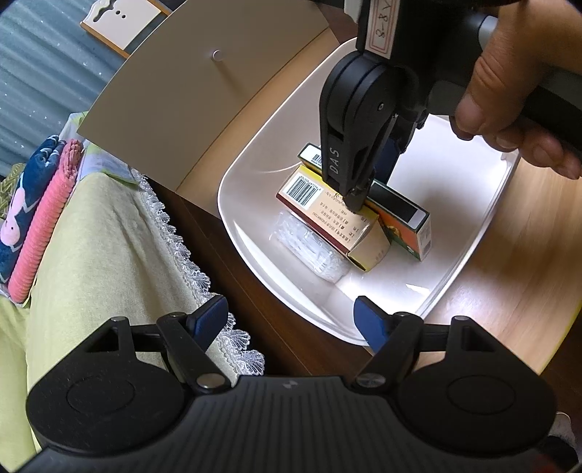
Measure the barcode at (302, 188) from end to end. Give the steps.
Physical span ≈ 2.6 cm
Edges: (294, 200), (310, 180)
Span in the image = √((310 − 294)² + (200 − 180)²) = 26 px
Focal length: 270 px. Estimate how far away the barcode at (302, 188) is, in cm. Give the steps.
Distance = focal length × physical span / span in the image = 270 × 2.6 / 26 = 27.0 cm
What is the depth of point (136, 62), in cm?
26.0
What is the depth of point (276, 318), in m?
0.563
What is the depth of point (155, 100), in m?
0.308
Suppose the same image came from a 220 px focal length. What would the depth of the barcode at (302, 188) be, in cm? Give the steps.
Distance = focal length × physical span / span in the image = 220 × 2.6 / 26 = 22.0 cm
